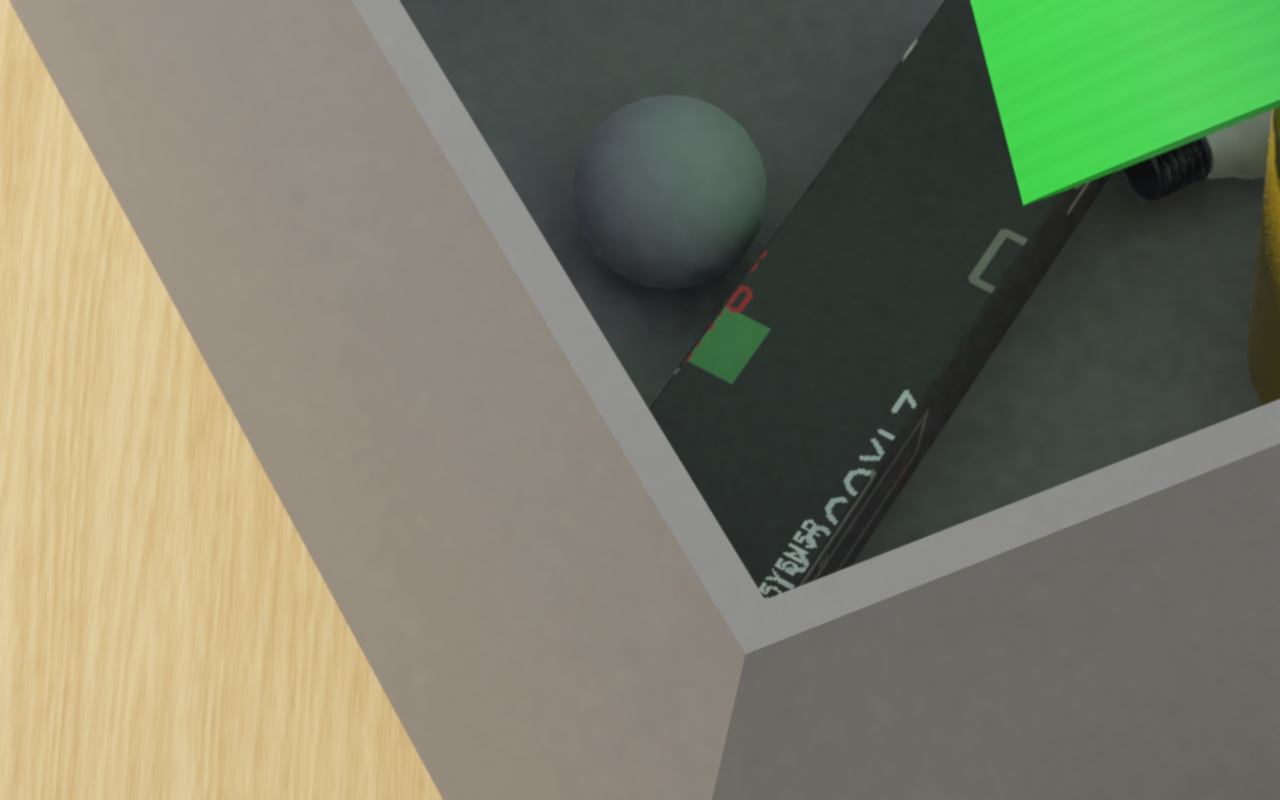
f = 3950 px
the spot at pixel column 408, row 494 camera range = 27.7 inches
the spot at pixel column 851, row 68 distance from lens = 34.0 inches
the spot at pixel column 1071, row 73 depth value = 27.1 inches
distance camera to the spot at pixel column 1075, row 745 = 26.1 inches
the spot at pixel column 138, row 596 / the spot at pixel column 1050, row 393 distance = 7.6 inches
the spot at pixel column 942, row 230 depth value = 31.3 inches
